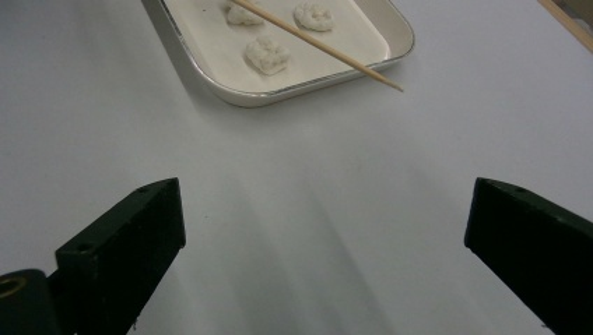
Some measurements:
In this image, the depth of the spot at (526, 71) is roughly 10.2 in.
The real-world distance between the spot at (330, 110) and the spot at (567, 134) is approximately 7.7 in.
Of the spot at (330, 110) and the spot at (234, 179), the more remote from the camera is the spot at (330, 110).
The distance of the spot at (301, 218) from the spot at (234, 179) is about 1.4 in.
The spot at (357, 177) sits 6.4 in from the camera.
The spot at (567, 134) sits 9.1 in from the camera.
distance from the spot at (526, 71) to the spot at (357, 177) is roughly 8.3 in
